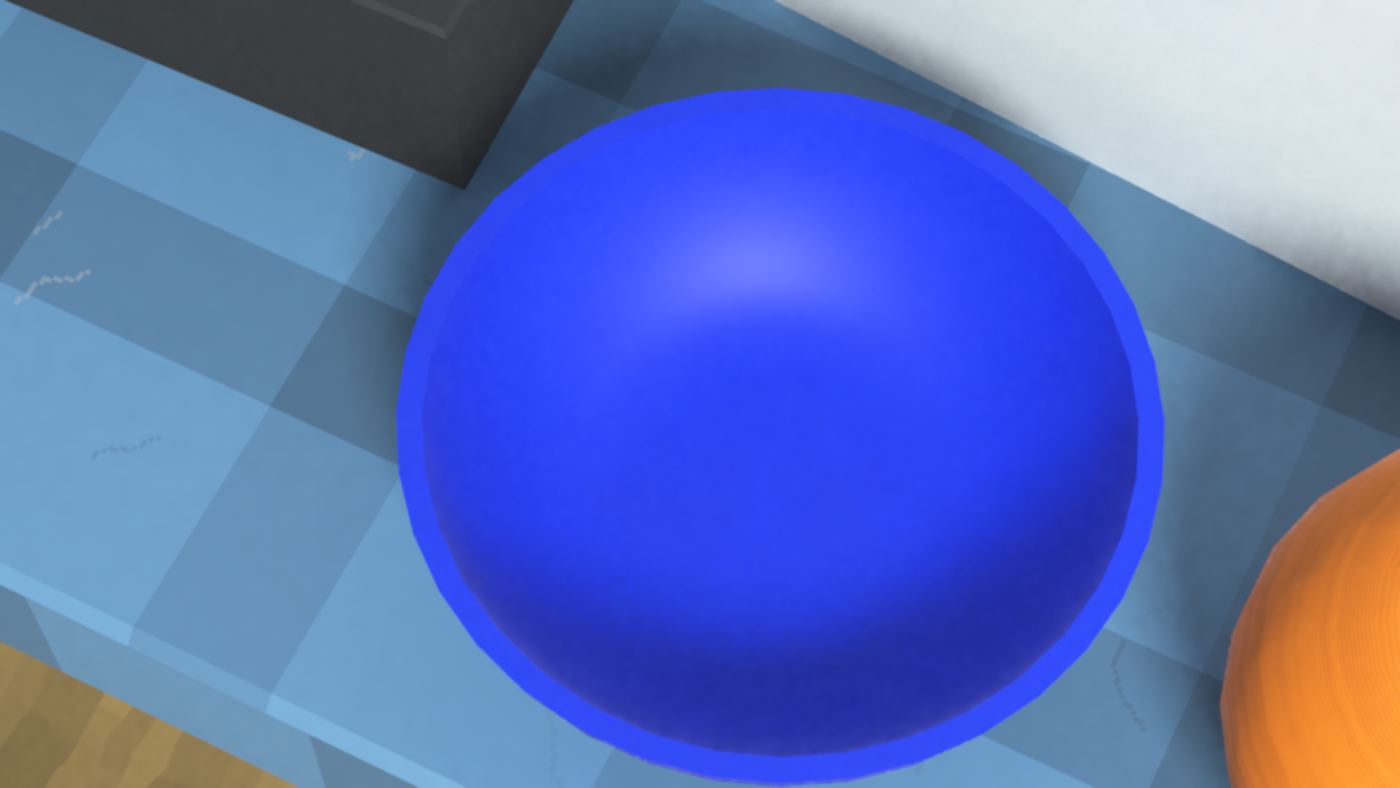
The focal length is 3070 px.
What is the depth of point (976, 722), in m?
0.341
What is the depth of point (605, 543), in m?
0.376
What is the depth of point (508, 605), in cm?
36.0
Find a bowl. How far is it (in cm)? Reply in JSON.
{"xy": [780, 436], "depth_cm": 38.2}
